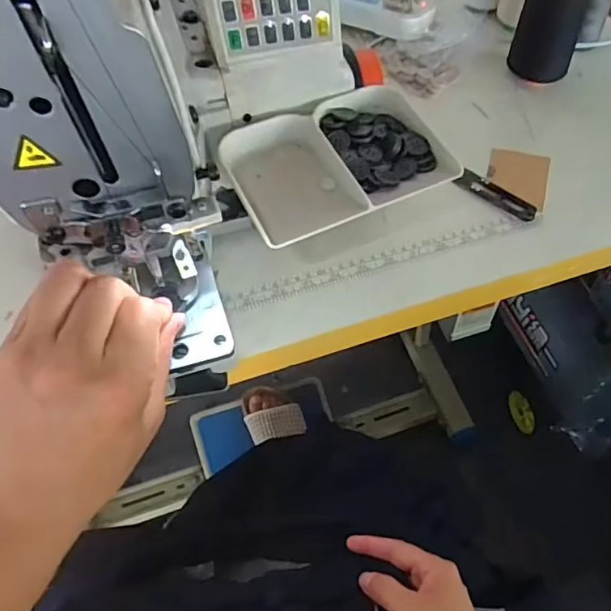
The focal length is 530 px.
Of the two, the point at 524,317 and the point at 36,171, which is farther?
the point at 524,317

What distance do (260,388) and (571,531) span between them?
726 millimetres

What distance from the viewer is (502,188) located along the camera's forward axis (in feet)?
1.645

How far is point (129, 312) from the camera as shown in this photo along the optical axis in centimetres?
25.3

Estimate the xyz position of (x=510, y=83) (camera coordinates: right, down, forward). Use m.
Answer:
(0.234, -0.248, 0.597)

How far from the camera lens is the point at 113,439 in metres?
0.237

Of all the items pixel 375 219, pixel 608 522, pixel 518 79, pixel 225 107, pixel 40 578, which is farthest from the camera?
pixel 608 522

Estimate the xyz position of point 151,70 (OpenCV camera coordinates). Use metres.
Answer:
(-0.049, -0.077, 0.193)

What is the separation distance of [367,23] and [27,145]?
1.743 ft

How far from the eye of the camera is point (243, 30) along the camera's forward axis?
0.402 meters

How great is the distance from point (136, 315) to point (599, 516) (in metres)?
1.108

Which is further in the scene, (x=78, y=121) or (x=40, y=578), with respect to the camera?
(x=40, y=578)

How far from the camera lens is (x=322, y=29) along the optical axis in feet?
1.361

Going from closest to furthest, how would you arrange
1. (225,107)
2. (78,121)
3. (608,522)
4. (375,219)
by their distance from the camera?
(78,121) → (225,107) → (375,219) → (608,522)

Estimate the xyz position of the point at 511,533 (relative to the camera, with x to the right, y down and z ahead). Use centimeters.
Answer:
(48.4, 53.8, 115.1)

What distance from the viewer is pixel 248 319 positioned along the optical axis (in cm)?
44.9

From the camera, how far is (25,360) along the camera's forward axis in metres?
0.238

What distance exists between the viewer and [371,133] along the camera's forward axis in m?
0.431

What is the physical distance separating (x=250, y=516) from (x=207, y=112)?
35.6cm

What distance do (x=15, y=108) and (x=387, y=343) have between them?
41.03 inches

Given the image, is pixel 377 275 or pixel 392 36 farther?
pixel 392 36

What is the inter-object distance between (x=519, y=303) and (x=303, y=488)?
0.699 m

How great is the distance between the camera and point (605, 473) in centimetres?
100.8
